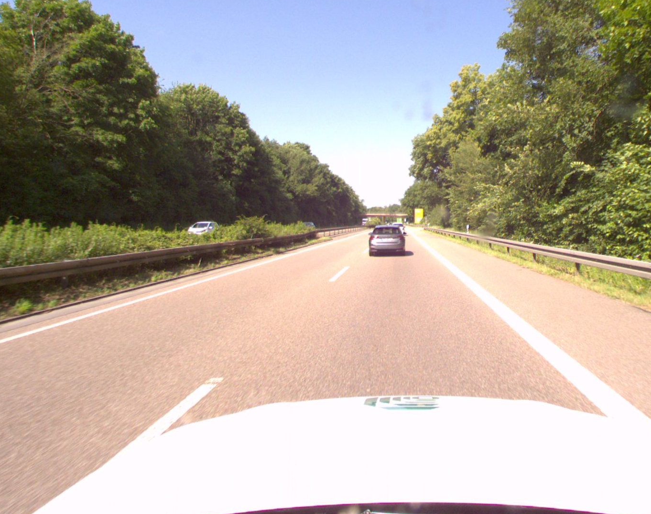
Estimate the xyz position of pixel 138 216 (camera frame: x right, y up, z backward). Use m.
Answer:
(-16.75, 3.88, -45.59)

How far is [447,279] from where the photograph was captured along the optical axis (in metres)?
12.1

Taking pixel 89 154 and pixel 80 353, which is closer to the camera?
pixel 80 353

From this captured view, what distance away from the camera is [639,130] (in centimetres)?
1119

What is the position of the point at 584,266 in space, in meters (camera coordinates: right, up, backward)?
(7.56, -0.29, -12.60)

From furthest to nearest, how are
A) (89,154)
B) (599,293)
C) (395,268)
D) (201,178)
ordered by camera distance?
(201,178) → (89,154) → (395,268) → (599,293)

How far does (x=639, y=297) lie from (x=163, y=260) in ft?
42.0

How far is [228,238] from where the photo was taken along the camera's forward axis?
72.7 feet

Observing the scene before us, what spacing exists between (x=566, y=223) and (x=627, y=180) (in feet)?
9.54

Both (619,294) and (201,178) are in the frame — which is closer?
(619,294)

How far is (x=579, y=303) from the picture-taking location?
788 centimetres

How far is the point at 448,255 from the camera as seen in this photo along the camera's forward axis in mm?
19900

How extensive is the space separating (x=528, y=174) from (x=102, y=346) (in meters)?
16.2

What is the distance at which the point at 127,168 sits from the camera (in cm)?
4803

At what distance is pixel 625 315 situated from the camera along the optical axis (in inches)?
269

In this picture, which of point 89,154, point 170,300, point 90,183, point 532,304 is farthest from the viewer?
point 89,154

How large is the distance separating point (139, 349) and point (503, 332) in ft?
15.5

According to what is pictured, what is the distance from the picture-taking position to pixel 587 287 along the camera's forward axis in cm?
980

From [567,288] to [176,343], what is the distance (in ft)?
25.9

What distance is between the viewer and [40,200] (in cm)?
3448

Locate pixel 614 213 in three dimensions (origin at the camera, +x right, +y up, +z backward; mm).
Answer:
(7821, 1132, -11452)

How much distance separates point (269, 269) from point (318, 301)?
744 centimetres

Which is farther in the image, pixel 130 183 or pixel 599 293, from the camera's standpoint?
pixel 130 183
